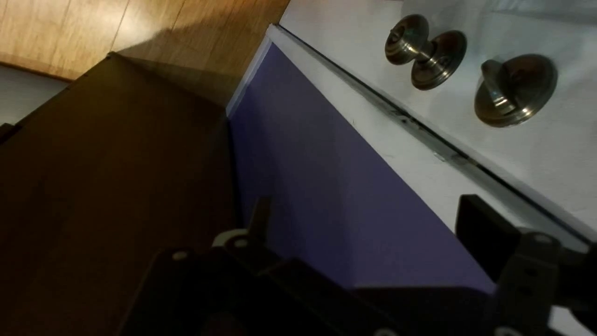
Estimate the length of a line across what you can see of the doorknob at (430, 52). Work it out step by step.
Real size ≈ 7.5 cm
Edges: (399, 21), (452, 73)
Size in the image = √((452 − 399)² + (73 − 21)²) = 74 px
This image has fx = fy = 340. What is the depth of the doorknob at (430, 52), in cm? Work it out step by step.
Depth = focal length × real size ÷ size in the image = 340 × 7.5 ÷ 74 = 34.5 cm
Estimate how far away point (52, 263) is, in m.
0.396
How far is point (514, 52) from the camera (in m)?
0.290
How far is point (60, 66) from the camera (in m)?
1.035
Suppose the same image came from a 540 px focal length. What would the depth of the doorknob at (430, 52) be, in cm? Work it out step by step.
Depth = focal length × real size ÷ size in the image = 540 × 7.5 ÷ 74 = 54.7 cm
